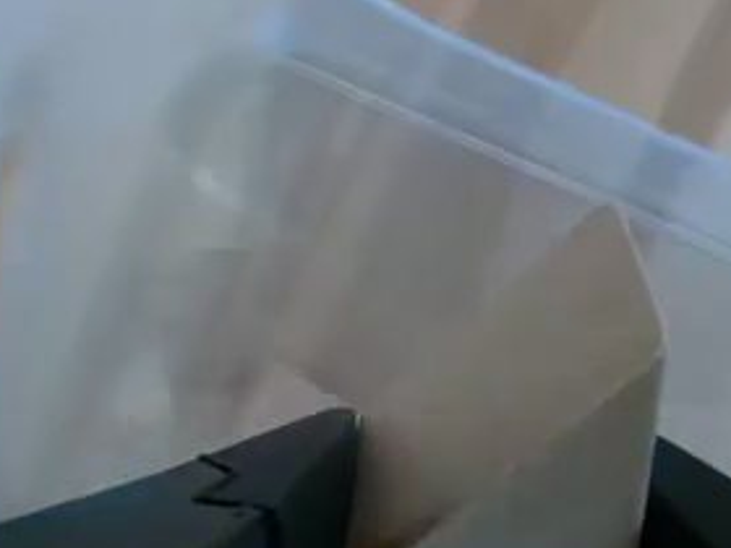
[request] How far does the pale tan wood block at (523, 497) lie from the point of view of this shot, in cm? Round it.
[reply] 8 cm
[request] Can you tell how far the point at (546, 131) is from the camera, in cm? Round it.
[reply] 19 cm
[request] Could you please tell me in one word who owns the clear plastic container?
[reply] Unknown
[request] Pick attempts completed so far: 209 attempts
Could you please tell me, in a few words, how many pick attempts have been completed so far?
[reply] 209 attempts
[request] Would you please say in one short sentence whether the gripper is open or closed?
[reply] The gripper is partly open, with its black fingers apart.
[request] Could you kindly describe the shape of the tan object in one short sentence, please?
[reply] It is angular, with straight edges and a pointed corner at the top.
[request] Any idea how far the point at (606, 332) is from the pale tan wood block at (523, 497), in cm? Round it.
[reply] 2 cm
